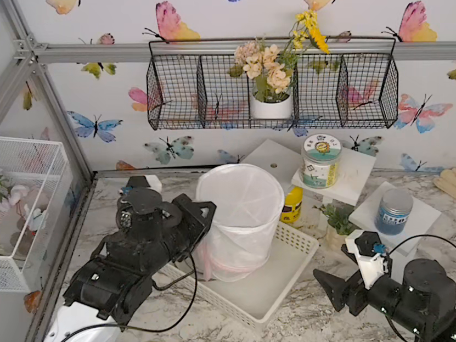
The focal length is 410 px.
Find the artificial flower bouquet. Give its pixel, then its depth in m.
(270, 69), 0.824 m
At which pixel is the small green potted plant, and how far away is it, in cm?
(338, 216), 100.7 cm
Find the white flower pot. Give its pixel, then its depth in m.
(282, 109), 0.929 m
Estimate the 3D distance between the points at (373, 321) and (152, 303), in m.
0.486
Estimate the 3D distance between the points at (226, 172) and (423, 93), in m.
0.633
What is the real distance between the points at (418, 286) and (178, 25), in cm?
76.7
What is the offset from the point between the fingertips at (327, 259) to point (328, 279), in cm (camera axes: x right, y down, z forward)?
-0.9, 2.5, -6.6
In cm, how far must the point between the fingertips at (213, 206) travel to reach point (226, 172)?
8.6
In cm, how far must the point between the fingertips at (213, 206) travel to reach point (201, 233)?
10.4
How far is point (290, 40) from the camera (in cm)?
85.1
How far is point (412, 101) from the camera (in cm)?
110.4
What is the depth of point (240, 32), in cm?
90.6
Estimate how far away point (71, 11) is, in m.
0.906
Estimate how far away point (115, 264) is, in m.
0.541
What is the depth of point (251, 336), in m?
0.920
